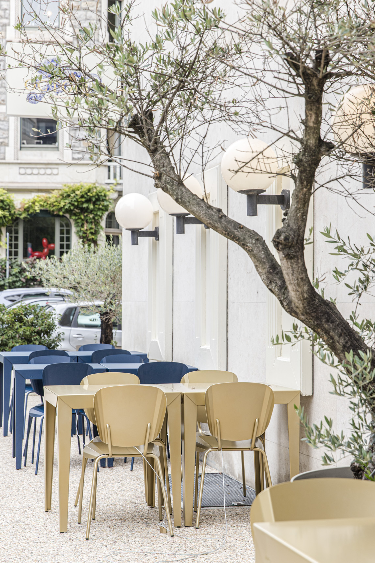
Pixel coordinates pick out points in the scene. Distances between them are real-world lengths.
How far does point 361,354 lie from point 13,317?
52.7 ft

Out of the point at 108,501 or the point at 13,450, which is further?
the point at 13,450

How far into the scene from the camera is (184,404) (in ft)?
28.0

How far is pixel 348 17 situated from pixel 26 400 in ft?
36.2

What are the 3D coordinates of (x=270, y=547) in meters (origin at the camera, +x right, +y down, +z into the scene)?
(0.22, 0.70, 3.36)

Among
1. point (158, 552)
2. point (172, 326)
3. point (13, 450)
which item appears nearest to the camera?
point (158, 552)

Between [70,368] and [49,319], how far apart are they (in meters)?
9.56

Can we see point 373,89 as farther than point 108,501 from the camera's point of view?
No

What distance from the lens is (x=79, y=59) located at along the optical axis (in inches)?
241

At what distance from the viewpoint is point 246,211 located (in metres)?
11.2

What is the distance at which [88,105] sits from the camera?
567 centimetres

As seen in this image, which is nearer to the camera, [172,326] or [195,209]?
[195,209]

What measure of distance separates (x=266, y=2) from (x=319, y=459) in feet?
15.4

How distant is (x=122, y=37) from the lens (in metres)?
5.87

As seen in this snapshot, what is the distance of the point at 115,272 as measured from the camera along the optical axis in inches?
928

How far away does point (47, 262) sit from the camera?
26.2 metres

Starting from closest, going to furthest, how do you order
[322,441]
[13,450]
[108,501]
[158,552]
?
[322,441] < [158,552] < [108,501] < [13,450]

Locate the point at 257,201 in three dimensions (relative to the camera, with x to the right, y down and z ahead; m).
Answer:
(0.50, -0.57, 9.06)

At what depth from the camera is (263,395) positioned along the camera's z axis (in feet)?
27.7

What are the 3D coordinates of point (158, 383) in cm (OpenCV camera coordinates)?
(-24, 85, 1058)

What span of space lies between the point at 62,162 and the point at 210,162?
29.4 metres

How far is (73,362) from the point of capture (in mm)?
11484

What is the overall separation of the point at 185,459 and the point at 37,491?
200 cm
